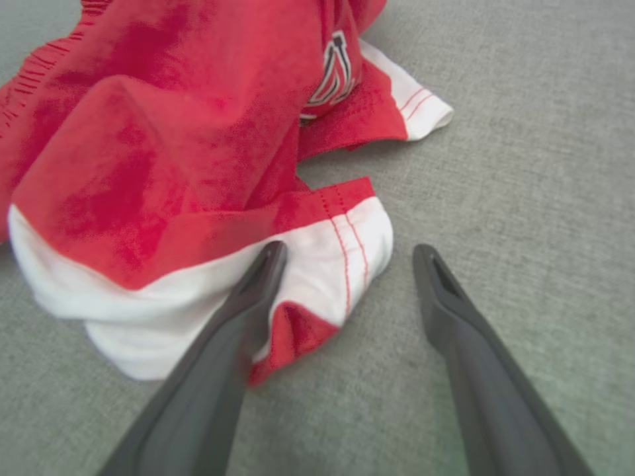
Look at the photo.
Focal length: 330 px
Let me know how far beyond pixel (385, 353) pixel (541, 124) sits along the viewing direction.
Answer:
Taking pixel (385, 353) as the reference, pixel (541, 124) is farther away by 2.5 cm.
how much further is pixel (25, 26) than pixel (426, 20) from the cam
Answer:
Relative to pixel (426, 20), pixel (25, 26) is further back by 10.1 cm.
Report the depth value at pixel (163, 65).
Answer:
Pixel (163, 65) has a depth from the camera of 10.4 cm.
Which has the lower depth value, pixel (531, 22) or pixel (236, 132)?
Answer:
From the camera's viewpoint, the closer of pixel (531, 22) and pixel (236, 132) is pixel (236, 132).
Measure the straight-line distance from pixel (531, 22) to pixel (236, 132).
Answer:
The distance from pixel (531, 22) to pixel (236, 132) is 16.7 cm.
